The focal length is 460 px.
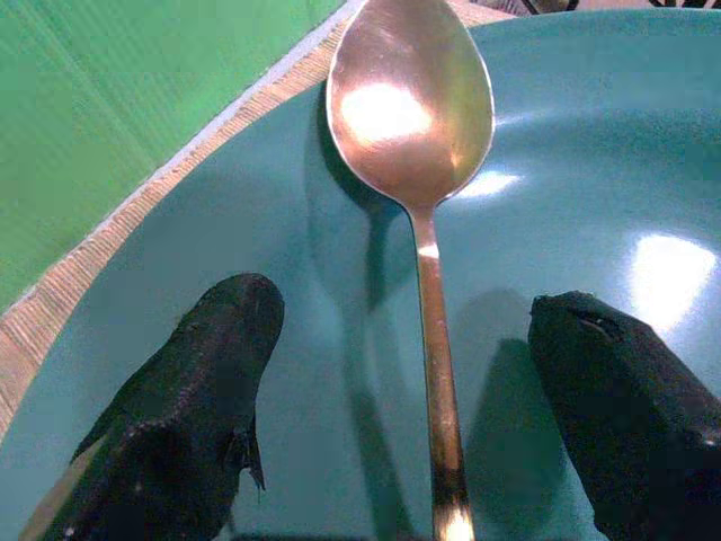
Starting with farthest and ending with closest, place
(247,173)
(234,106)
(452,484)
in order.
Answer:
1. (234,106)
2. (247,173)
3. (452,484)

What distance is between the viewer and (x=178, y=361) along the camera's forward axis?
0.068m

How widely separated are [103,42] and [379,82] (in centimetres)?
7.9

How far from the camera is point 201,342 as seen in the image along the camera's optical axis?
72mm

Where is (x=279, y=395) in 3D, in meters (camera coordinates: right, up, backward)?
(-0.018, -0.026, -0.099)

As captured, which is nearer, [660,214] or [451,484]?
[451,484]

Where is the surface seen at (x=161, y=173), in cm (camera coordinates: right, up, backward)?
(-7.1, 3.5, -16.1)

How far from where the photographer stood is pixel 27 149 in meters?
0.125

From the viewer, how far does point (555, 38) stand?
0.408ft

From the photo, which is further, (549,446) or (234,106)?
(234,106)

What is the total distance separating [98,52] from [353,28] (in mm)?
72

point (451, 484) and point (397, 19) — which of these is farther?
point (397, 19)

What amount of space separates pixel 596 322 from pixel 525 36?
83 mm

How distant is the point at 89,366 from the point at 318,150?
0.075 m

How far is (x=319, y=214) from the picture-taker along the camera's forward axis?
0.393 ft

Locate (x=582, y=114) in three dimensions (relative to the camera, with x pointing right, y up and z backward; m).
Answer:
(0.057, 0.041, -0.118)

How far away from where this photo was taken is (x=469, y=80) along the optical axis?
11.4 centimetres

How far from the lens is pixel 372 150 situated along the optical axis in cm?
11.4

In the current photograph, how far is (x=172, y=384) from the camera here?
0.211 ft

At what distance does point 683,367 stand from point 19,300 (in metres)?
0.177

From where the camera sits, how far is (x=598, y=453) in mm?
75

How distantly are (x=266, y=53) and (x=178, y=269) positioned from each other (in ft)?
0.322

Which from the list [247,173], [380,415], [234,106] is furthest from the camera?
[234,106]
